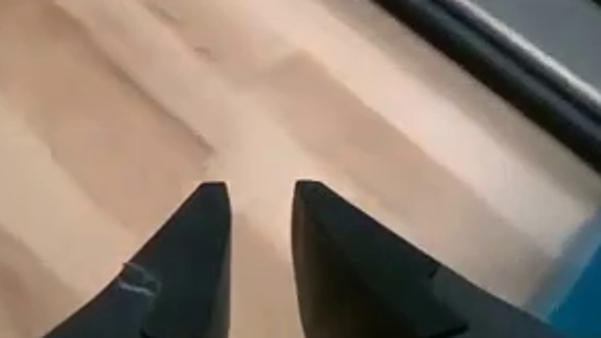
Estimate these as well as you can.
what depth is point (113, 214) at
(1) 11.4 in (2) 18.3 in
(1) 11.4 in
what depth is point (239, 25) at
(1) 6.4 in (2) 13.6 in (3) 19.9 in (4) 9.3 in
(2) 13.6 in
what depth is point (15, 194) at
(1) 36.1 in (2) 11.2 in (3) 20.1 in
(2) 11.2 in
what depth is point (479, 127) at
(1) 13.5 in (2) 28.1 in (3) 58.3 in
(1) 13.5 in
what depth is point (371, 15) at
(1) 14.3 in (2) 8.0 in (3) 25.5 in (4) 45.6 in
(1) 14.3 in
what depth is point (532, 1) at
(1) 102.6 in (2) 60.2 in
(2) 60.2 in
